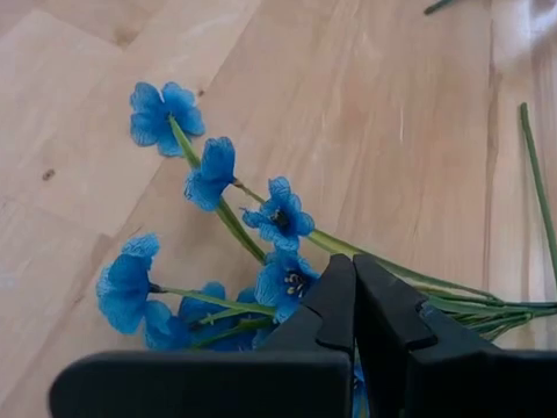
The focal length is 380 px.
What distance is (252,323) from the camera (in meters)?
0.16

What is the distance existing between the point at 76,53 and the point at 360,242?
0.584ft

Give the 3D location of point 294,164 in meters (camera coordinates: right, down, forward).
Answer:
(0.009, -0.025, 0.211)

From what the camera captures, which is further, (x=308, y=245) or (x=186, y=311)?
(x=308, y=245)

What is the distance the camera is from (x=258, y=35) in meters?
0.25

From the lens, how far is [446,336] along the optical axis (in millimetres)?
59

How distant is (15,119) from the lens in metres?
0.18

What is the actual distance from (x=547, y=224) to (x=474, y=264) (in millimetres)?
81

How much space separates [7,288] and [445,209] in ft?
0.73

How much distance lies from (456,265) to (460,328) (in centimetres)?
16.7

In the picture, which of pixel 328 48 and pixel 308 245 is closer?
pixel 308 245

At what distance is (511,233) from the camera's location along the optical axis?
23.4 centimetres

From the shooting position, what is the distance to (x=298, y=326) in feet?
0.21

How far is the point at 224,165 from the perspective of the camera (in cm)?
16.0

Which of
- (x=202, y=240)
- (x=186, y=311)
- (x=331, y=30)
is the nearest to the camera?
(x=186, y=311)

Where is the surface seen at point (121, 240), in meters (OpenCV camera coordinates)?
(-0.068, 0.014, 0.171)

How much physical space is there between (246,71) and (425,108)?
130 mm

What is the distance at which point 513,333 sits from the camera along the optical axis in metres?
0.20

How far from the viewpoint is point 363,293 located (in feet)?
0.27

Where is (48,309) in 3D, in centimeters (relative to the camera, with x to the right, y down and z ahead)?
(-8.9, 3.9, 15.4)

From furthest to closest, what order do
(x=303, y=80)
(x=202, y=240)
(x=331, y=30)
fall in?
(x=331, y=30)
(x=303, y=80)
(x=202, y=240)

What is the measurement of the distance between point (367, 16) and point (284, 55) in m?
0.10

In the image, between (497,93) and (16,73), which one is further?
(497,93)
